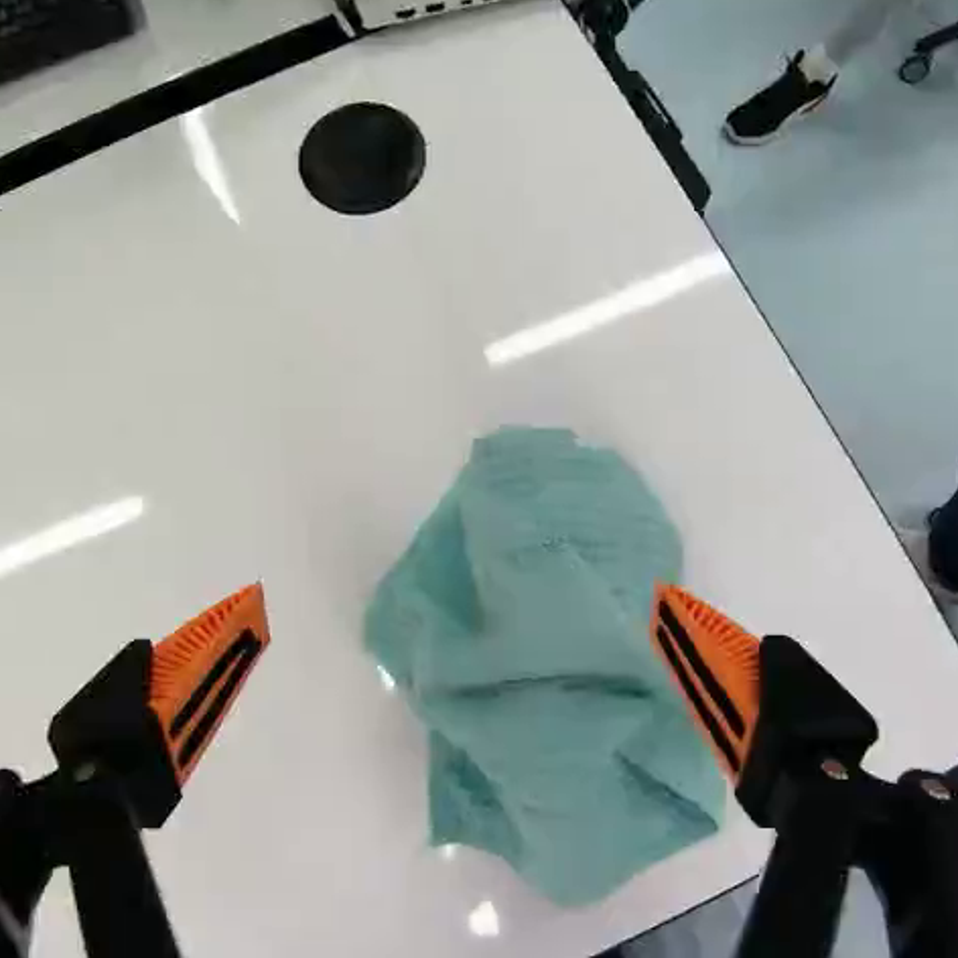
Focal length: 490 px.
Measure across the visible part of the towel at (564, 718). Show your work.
True span ≈ 23.5 cm
Opposite edges: (472, 442), (620, 885)
Span in the image = sqrt((620 - 472)^2 + (885 - 442)^2) = 467 px
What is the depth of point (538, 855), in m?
0.24
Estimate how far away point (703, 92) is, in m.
1.21
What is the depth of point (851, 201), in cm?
115.3
